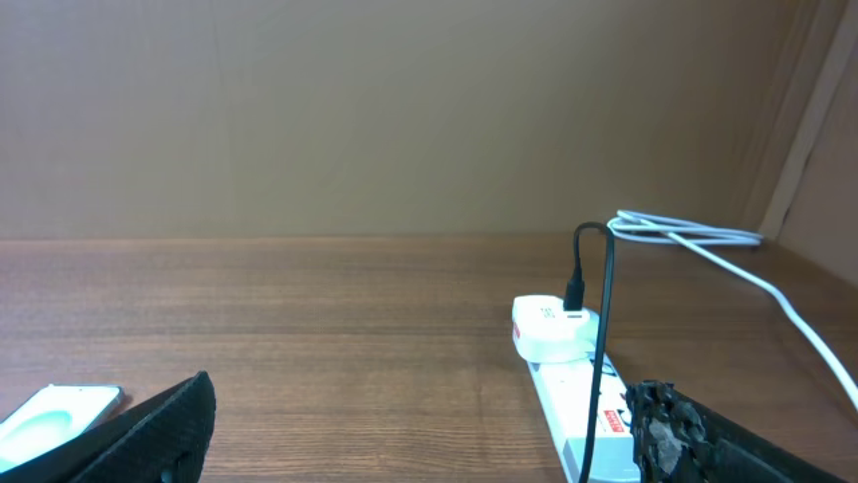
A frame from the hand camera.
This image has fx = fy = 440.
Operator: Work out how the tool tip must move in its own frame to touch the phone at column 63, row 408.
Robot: left: 27.6 cm, down: 18.1 cm, forward: 17.1 cm
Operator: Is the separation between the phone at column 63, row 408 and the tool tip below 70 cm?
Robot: yes
